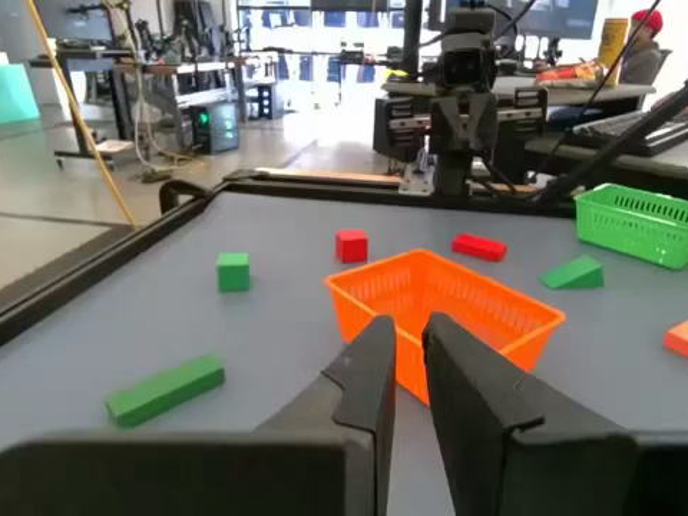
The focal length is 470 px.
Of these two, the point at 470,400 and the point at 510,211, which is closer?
the point at 470,400

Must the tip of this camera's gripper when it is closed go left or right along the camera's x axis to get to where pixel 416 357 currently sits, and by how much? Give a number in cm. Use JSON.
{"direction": "right", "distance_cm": 3.2}

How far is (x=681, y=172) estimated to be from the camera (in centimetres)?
69.6

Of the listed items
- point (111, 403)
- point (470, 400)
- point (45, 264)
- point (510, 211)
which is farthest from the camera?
point (45, 264)

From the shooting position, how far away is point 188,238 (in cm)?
60.3

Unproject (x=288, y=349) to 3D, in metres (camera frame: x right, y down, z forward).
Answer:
(-0.045, 0.076, 0.389)

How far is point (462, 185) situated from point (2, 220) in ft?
10.652

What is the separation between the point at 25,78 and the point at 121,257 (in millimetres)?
5758

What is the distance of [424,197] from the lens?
2.352 feet

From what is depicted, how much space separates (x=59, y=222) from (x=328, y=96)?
3360 mm

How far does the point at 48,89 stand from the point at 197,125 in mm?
2002

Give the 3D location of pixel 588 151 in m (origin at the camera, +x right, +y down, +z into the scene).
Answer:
(0.439, -0.192, 0.809)

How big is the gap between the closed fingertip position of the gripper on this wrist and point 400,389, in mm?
241

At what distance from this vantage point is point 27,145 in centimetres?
476.2

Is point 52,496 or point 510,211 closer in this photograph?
point 52,496

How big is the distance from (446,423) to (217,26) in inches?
214.49

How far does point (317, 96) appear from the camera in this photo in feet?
17.759

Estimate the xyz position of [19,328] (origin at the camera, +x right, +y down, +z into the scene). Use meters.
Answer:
(-0.279, 0.061, 0.410)

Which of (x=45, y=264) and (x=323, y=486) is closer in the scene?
(x=323, y=486)

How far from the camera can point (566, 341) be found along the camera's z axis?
1.291 ft

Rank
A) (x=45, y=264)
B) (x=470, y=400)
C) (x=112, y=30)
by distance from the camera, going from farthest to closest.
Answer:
(x=112, y=30) → (x=45, y=264) → (x=470, y=400)

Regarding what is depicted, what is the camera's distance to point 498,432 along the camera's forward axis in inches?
2.33

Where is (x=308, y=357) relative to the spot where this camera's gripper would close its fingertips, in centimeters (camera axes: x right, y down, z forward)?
(-4.4, 6.0, 26.8)

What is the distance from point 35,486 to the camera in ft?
0.123

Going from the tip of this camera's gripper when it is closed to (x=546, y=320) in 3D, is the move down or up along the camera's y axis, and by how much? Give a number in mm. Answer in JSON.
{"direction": "down", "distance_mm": 25}

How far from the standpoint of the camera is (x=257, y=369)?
0.364 meters

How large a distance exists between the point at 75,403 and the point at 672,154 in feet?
2.927
